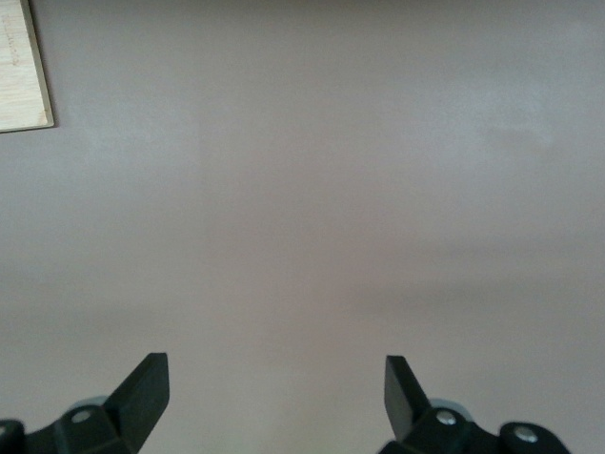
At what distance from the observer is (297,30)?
562mm

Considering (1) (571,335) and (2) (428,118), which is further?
(1) (571,335)

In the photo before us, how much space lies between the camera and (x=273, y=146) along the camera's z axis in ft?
1.930

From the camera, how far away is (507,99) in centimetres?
58.6

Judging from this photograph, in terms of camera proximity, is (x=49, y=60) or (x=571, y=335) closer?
(x=49, y=60)

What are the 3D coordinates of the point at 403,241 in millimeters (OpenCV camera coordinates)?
(170, 25, 618)

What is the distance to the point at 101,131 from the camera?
578mm

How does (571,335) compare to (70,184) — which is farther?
(571,335)

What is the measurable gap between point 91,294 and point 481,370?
0.695m

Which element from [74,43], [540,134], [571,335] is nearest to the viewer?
[74,43]

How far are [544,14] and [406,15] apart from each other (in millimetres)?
217

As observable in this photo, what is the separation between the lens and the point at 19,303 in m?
0.616

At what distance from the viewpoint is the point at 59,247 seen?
604 mm

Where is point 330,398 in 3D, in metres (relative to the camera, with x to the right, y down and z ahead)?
(0.050, 0.308, 0.659)

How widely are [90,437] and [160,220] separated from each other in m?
0.537

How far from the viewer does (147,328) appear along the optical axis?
62.9 cm

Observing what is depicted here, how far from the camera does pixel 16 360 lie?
2.069ft

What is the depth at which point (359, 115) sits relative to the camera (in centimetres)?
58.5

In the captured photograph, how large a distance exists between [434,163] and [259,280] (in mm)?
348

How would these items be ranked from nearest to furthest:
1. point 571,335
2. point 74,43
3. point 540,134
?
point 74,43, point 540,134, point 571,335

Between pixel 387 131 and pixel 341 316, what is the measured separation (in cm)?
31.8

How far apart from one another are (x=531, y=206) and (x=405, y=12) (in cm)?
37.6

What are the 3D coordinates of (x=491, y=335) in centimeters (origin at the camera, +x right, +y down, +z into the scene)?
(33.6, 19.3, 64.9)
